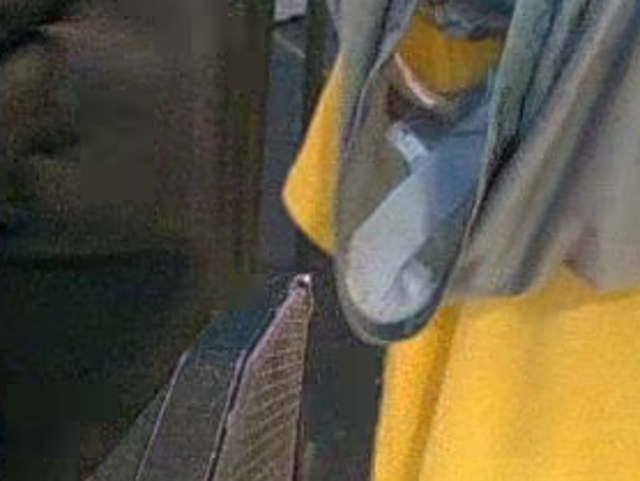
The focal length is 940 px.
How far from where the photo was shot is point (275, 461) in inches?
3.74

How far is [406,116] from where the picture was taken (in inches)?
18.27

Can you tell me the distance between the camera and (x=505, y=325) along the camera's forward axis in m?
0.50

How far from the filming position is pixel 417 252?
0.45m

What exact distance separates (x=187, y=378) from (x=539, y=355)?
1.424 ft

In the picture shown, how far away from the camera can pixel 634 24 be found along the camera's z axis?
14.14 inches

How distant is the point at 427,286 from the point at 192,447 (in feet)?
1.23

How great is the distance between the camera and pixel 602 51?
1.214ft

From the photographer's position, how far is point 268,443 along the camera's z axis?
3.68 inches

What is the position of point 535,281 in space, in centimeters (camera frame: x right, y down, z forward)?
(10.3, 2.0, 43.3)

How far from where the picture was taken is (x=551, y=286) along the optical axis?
0.47 meters

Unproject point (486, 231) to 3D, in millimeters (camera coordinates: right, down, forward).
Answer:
(79, -4, 431)

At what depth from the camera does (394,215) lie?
46.0 centimetres

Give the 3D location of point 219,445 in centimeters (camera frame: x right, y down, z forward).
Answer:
(-0.8, 1.7, 8.2)
